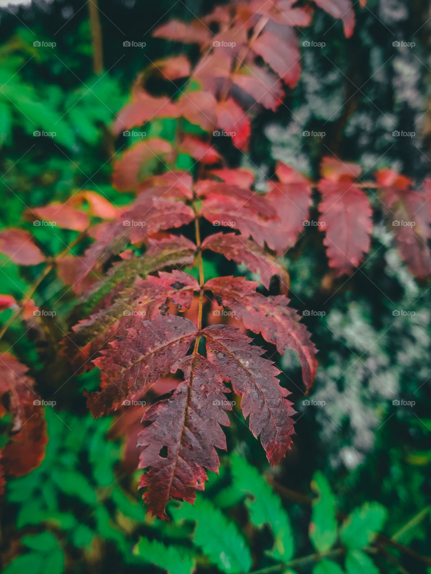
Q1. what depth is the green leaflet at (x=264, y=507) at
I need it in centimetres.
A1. Roughly 12.1 cm.

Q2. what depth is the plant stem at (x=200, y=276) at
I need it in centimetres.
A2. Roughly 10.2 cm.

